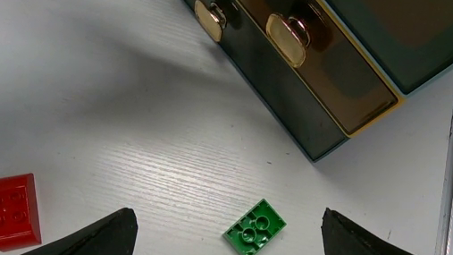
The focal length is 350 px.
(1) Approaching the red lego at pixel (x=9, y=196) to sweep it apart from the green lego at pixel (x=262, y=223): come at it from the right or left, in camera terms?
Solution: right
(2) For someone opposite the camera, to bring the green lego at pixel (x=262, y=223) closer to the red lego at pixel (x=9, y=196), should I say move it to your left or right?
Solution: right
